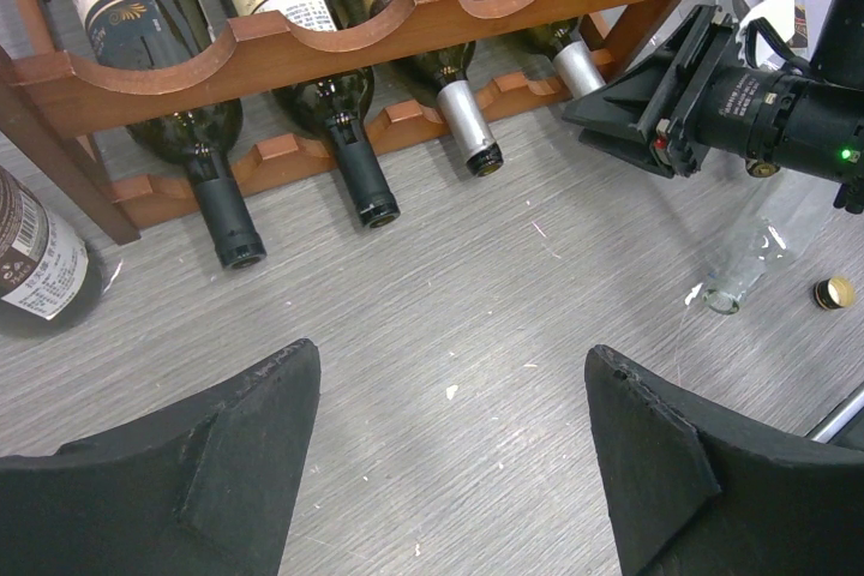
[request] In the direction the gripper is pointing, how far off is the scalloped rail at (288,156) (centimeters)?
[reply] 22
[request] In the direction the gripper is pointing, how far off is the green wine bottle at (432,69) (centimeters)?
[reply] 30
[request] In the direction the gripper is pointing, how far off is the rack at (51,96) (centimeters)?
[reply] 13
